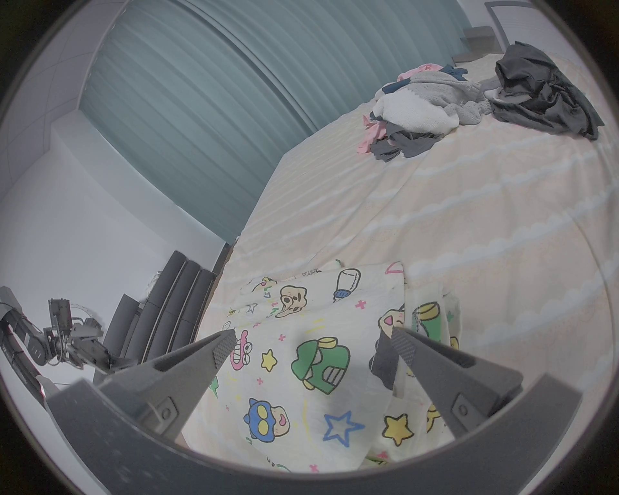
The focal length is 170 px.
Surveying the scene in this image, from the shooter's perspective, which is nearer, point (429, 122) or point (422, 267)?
point (422, 267)

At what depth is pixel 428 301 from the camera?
9.3 centimetres

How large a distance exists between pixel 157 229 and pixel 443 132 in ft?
6.97

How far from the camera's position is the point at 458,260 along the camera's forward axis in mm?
127

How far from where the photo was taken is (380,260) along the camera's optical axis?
18.5 centimetres

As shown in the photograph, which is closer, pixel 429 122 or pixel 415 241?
pixel 415 241

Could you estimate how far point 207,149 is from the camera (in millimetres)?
1222

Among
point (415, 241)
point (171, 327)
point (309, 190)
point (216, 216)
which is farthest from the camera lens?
point (216, 216)

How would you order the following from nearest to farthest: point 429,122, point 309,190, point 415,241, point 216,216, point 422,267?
1. point 422,267
2. point 415,241
3. point 429,122
4. point 309,190
5. point 216,216

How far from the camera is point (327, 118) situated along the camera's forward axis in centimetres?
106.3

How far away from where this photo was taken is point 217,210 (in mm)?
1706

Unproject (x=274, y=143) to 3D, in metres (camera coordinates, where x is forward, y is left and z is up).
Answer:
(1.238, 0.289, 0.863)

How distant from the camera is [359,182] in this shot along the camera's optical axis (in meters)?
0.31

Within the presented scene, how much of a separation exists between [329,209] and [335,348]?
257mm

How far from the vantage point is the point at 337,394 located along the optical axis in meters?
0.09

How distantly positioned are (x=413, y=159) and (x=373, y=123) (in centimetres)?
29.7

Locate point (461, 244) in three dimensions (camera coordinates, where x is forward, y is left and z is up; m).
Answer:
(0.133, -0.154, 0.003)

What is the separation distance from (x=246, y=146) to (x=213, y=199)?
2.309 ft

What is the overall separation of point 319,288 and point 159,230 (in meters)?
1.96

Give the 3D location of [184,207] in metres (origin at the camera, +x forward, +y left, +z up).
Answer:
(1.602, 1.427, 0.456)

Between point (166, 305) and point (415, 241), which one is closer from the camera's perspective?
point (415, 241)

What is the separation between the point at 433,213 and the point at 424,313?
0.457ft

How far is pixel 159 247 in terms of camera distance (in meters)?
1.33
